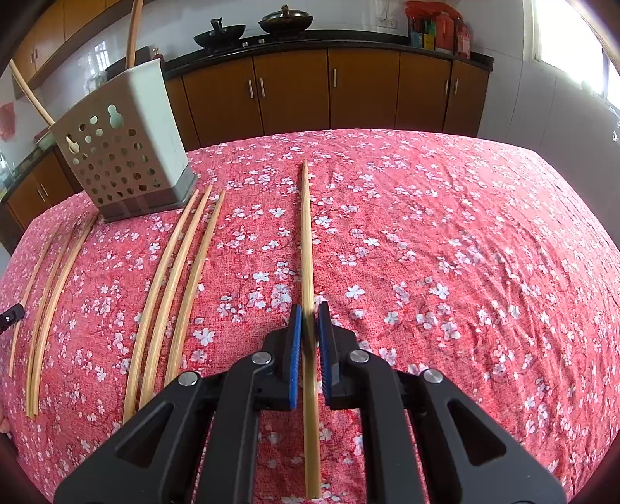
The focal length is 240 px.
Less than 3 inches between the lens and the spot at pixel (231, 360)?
Nope.

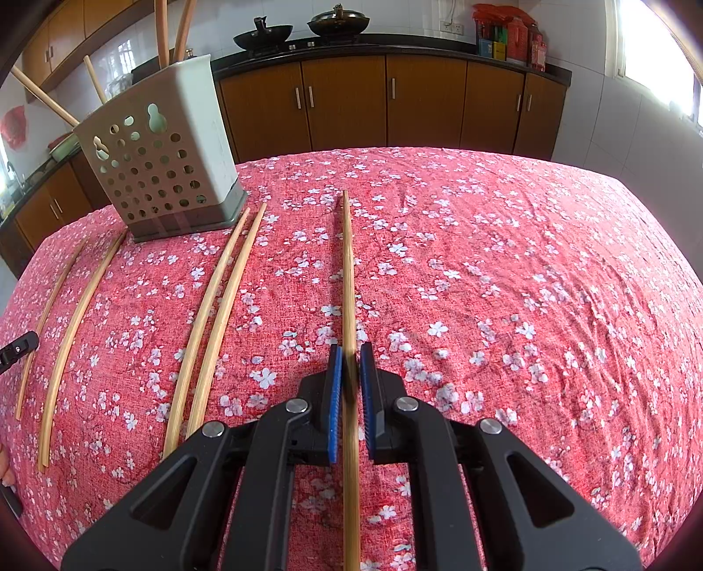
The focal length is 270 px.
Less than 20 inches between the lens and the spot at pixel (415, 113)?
Nope.

